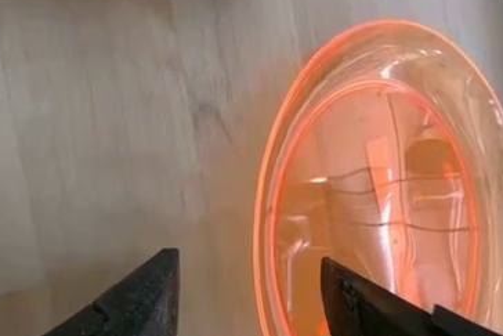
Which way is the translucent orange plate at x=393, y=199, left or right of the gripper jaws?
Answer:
right
